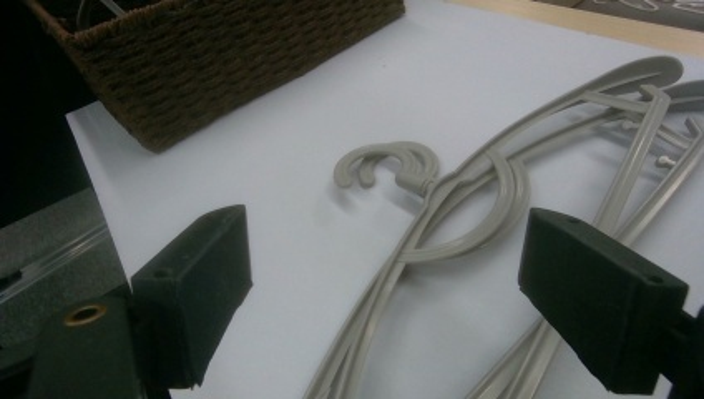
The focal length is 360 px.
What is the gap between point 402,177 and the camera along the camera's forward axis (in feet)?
0.87

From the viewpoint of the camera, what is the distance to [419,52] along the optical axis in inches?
16.61

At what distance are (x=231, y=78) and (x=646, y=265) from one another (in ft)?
1.27

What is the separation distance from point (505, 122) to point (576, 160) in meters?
0.07

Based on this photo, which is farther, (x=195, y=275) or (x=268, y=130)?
(x=268, y=130)

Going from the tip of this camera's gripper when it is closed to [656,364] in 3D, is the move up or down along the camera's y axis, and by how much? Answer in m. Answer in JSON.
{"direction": "down", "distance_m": 0.025}

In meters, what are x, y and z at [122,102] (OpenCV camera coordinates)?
(-0.212, -0.090, 0.330)

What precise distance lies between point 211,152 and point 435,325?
268 mm

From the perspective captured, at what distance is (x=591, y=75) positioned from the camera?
1.107 feet

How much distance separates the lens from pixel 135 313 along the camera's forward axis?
6.6 centimetres

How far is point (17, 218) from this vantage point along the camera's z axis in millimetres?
1131

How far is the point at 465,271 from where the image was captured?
227mm

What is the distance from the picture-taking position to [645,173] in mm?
253

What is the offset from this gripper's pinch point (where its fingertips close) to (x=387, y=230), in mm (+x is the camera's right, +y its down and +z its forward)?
(17, 15, 147)

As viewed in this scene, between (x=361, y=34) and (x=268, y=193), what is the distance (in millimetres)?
271

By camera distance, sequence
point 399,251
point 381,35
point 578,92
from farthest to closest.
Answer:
1. point 381,35
2. point 578,92
3. point 399,251

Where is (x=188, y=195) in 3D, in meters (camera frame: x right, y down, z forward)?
(-0.146, -0.004, 0.322)

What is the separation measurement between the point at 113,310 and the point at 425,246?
0.20m

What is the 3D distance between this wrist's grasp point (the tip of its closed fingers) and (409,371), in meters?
0.12

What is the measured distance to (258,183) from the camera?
31.6cm

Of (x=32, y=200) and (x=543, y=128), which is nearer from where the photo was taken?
(x=543, y=128)

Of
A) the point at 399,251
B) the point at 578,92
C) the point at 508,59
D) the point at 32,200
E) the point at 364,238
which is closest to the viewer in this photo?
the point at 399,251

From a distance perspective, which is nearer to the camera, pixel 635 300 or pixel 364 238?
pixel 635 300

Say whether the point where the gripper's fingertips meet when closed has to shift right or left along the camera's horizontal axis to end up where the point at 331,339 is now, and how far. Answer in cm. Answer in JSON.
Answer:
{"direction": "left", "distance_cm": 2.1}

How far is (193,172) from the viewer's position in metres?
0.34

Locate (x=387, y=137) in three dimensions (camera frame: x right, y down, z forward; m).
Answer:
(0.033, -0.057, 0.329)

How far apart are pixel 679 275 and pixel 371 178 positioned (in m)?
0.20
